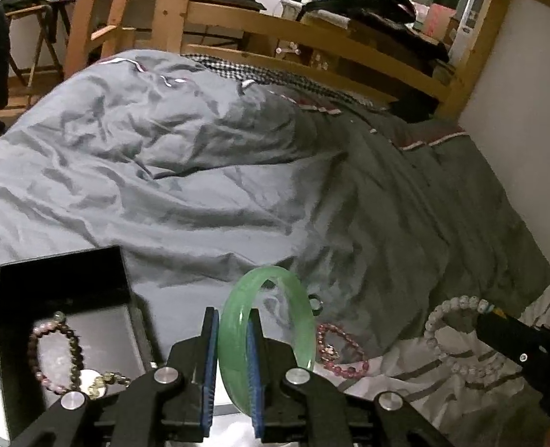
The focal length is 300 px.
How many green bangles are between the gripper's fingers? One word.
One

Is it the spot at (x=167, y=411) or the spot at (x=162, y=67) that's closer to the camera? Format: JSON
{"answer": "spot at (x=167, y=411)"}

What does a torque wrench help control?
How tightly a fastener is turned

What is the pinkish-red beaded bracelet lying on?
The grey bedding

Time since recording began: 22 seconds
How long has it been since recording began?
It has been 22 seconds since recording began.

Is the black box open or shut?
The black box is open.

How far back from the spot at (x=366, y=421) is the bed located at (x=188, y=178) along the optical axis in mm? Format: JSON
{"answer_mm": 325}

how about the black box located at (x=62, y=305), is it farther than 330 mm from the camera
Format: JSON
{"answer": false}

